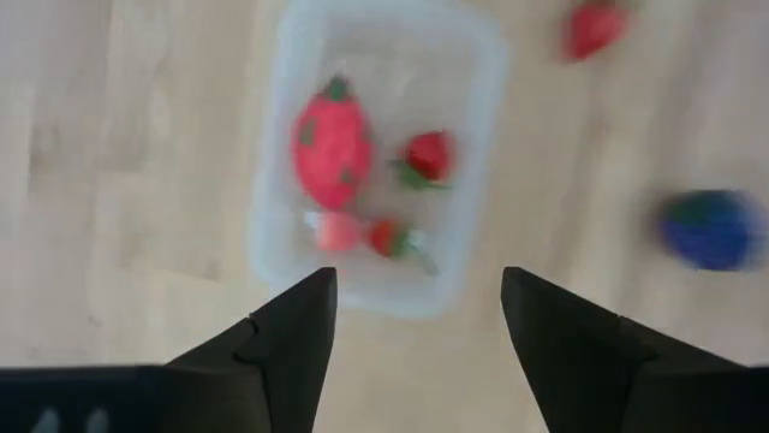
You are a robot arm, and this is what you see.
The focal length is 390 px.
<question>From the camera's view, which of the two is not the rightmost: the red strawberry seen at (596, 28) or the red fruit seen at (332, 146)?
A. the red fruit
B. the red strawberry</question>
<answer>A. the red fruit</answer>
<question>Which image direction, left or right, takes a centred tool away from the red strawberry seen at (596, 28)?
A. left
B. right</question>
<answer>A. left</answer>
